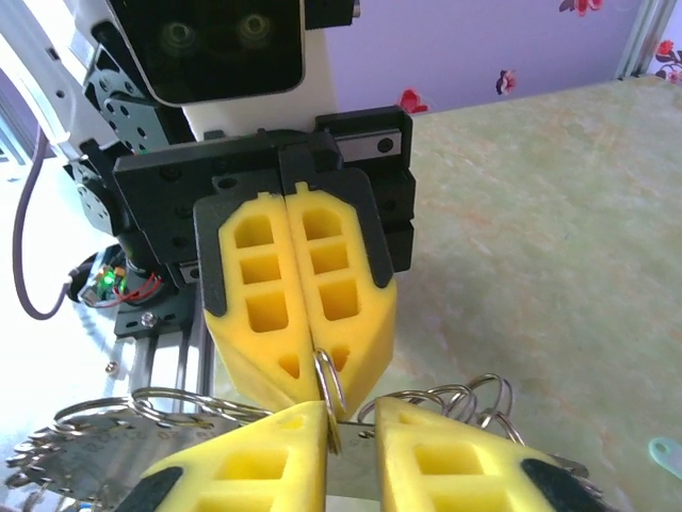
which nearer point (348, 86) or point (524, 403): point (524, 403)
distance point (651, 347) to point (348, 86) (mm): 553
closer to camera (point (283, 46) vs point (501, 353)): point (283, 46)
